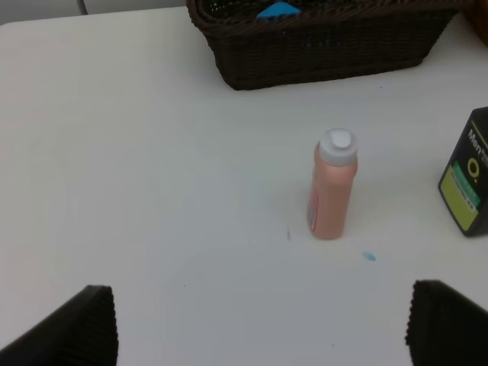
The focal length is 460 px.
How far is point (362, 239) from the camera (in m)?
0.421
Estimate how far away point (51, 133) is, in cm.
53.0
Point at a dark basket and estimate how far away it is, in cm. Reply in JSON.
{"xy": [327, 54], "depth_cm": 53.2}
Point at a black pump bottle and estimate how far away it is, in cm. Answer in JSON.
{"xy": [470, 184], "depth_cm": 38.7}
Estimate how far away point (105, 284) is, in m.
0.402
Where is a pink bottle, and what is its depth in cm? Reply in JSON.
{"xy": [334, 194], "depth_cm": 36.5}
